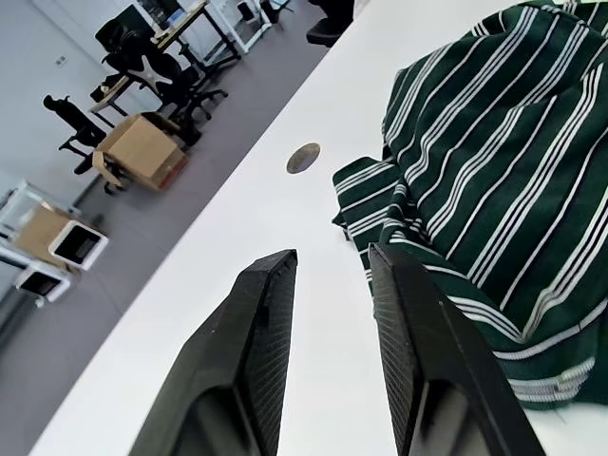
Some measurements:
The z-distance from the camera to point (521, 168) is 20.6cm.
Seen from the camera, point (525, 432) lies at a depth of 4.3cm.
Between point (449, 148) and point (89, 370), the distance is 49.7cm.
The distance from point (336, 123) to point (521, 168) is 24.8cm.
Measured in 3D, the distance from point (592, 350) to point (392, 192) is 17.1cm.
